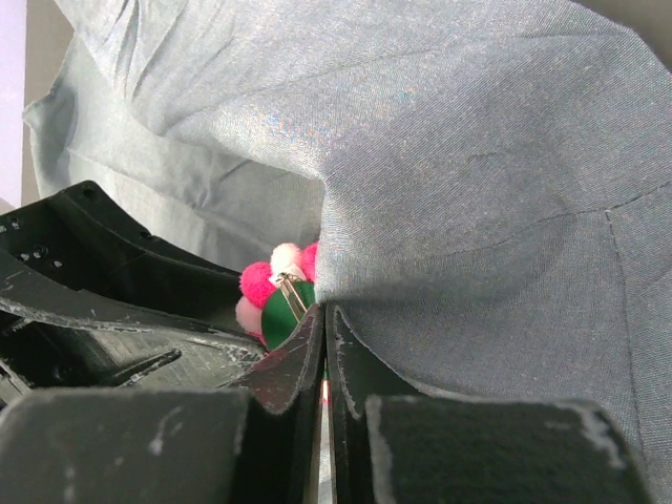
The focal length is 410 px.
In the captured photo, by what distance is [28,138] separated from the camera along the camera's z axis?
556 millimetres

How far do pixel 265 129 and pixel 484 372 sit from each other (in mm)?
101

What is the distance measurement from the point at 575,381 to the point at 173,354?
0.134 m

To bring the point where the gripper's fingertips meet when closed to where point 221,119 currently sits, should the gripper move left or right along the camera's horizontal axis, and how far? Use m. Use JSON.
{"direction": "left", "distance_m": 0.040}

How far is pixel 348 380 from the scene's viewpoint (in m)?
0.081

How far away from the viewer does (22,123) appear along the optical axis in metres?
0.597

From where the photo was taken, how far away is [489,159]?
109mm

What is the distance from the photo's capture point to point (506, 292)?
119 millimetres

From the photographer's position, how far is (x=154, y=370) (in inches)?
6.20

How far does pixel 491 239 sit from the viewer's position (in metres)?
0.111

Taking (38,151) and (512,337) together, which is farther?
(38,151)

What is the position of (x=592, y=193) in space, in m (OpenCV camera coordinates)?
(0.072, -0.017, 0.114)

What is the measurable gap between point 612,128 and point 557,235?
32 mm

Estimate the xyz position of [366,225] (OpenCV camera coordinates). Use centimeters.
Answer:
(0.8, -0.8, 10.9)

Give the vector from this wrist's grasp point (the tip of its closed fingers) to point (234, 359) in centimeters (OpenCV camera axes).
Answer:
(-3.4, 1.9, 0.5)

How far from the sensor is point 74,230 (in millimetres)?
189

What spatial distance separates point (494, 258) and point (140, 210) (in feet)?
0.916

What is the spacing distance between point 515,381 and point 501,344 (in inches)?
0.44

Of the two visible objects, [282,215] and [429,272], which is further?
[282,215]

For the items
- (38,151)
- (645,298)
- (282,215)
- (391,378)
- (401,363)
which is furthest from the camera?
(38,151)

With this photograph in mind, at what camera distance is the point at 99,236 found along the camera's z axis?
0.189m

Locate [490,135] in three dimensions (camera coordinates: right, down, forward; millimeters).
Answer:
(41, -32, 108)

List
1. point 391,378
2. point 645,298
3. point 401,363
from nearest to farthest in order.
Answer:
point 391,378 < point 645,298 < point 401,363

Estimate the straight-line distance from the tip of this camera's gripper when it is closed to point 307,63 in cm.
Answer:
9.6

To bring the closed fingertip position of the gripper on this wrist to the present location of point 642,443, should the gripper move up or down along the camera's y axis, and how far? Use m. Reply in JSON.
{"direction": "down", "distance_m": 0.029}

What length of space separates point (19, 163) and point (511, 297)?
0.730 m

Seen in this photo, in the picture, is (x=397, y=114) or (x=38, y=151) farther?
(x=38, y=151)
